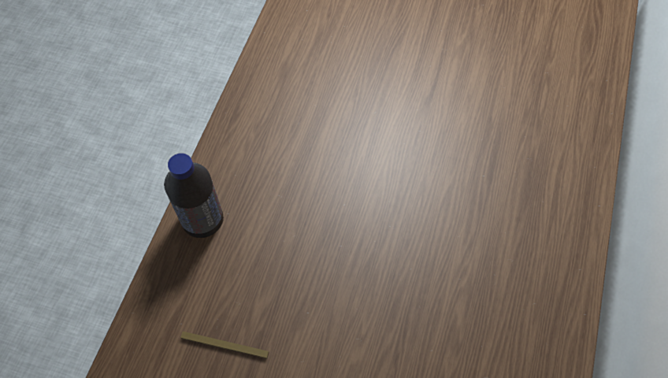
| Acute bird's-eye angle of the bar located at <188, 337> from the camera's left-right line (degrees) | 13 |
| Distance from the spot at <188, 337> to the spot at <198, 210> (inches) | 6.5 |
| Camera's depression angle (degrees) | 62 |
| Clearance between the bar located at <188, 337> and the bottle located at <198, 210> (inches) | 5.3 |
